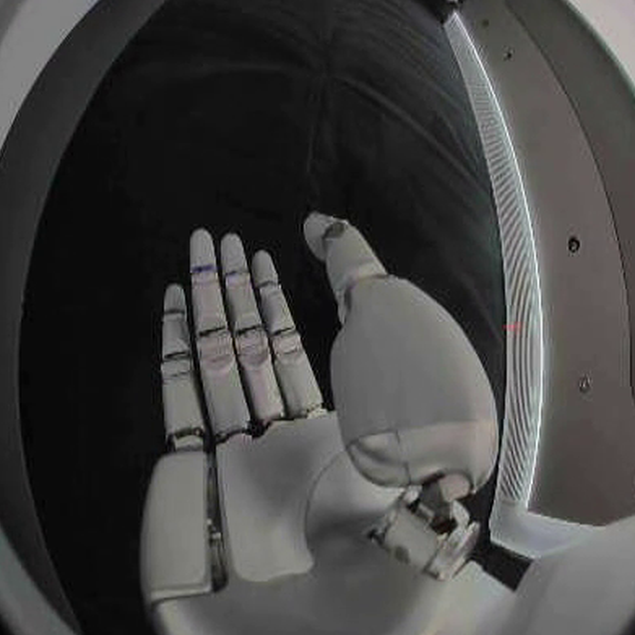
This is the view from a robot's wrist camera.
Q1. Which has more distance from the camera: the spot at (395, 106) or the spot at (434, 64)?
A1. the spot at (434, 64)

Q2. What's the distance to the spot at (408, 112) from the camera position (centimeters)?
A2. 91.9 cm

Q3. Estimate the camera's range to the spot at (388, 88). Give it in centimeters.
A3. 87.8 cm

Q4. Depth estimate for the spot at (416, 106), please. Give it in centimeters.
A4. 95.4 cm

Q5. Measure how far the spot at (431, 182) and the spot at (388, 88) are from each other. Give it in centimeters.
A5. 49.1 cm

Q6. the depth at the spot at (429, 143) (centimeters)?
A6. 95.8 cm

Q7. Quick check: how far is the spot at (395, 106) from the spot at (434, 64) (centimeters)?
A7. 101.3 cm

